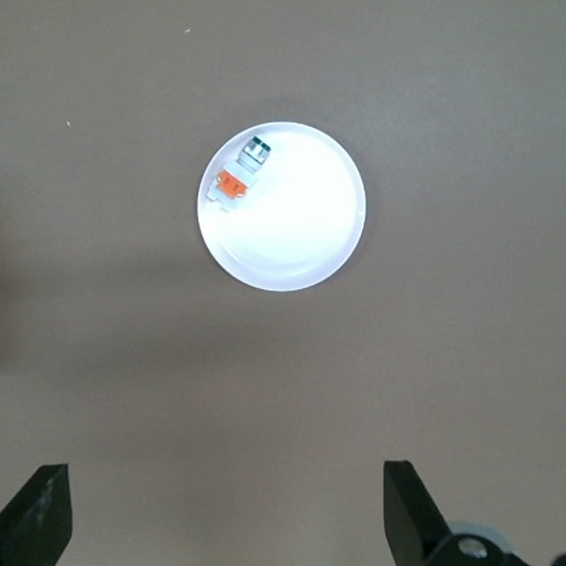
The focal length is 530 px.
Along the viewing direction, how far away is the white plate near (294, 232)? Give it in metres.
about 0.599 metres

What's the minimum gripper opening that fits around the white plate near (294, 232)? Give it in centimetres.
about 18.4 centimetres

